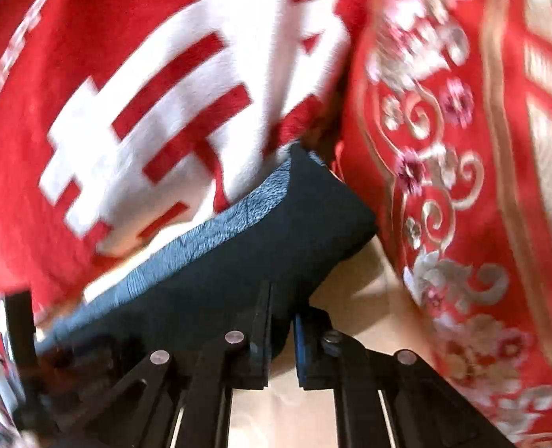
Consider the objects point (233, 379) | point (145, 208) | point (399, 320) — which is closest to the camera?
point (233, 379)

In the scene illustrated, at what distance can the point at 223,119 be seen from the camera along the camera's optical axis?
18.2cm

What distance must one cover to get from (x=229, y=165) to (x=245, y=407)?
0.690 feet

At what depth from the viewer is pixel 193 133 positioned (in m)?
0.185

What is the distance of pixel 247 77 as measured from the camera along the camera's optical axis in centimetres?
16.1

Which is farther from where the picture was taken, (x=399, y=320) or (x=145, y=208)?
(x=145, y=208)

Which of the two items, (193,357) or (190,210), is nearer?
(193,357)

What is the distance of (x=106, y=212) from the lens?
206 millimetres

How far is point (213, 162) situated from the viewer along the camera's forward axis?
0.674 ft

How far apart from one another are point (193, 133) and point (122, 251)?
17.5 centimetres

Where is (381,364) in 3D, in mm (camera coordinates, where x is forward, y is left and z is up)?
(66, -35, -47)

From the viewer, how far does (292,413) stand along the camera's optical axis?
149 mm

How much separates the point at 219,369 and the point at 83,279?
1.111ft

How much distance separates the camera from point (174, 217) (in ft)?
0.772

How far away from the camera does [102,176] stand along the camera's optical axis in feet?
0.607

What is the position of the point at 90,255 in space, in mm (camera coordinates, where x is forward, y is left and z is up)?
(236, 232, -38)

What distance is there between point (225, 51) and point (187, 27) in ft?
0.126
